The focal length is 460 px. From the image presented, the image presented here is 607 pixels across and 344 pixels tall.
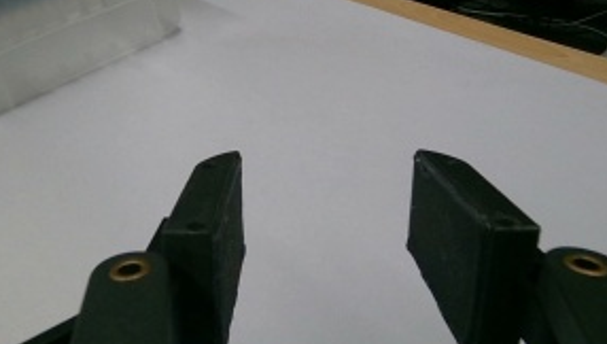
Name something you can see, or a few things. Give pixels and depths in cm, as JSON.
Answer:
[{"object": "tub", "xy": [32, 18], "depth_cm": 37.1}]

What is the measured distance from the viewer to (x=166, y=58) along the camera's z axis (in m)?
0.426

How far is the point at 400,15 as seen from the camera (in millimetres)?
460

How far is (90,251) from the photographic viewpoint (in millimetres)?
267

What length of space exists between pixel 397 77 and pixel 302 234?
6.99 inches

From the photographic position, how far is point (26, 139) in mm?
348

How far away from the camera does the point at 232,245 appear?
0.279 feet

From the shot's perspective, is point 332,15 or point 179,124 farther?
point 332,15

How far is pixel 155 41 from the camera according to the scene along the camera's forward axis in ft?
1.479

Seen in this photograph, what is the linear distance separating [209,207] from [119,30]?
395mm

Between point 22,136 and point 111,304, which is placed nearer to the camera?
point 111,304

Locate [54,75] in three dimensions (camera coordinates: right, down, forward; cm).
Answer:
(-21.8, -8.4, 39.2)

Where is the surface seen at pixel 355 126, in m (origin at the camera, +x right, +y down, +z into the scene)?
(0.038, -0.034, 0.338)

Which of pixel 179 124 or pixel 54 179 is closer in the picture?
pixel 54 179

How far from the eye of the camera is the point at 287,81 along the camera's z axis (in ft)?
1.268

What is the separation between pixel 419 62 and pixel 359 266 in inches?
8.43

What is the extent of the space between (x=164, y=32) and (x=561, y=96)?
358mm

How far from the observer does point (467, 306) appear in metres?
0.079
